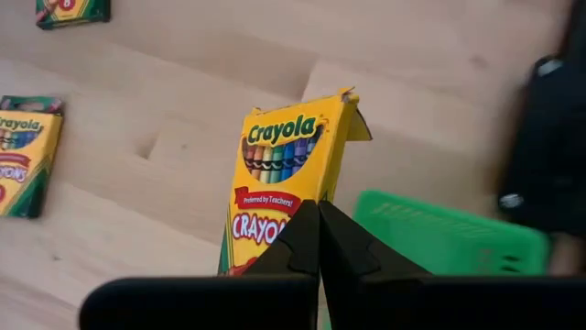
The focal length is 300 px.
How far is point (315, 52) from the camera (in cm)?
27.6
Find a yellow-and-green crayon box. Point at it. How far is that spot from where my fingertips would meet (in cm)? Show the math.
Where the fingertips would meet: pixel (320, 214), depth ≈ 10.9 cm
Yellow-and-green crayon box: pixel (31, 115), depth ≈ 28.2 cm
Ahead = object depth - fingertip depth = 28.2 - 10.9 = 17.3 cm
Right of the fingertips ≈ -26.0 cm
Down from the fingertips ≈ -6.5 cm
Straight-line distance = √(ahead² + right² + down²) = √(17.3² + (-26.0)² + (-6.5)²) = 31.9 cm
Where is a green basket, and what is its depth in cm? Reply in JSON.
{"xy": [459, 243], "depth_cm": 23.7}
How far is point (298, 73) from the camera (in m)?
0.27
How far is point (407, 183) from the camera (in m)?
0.25
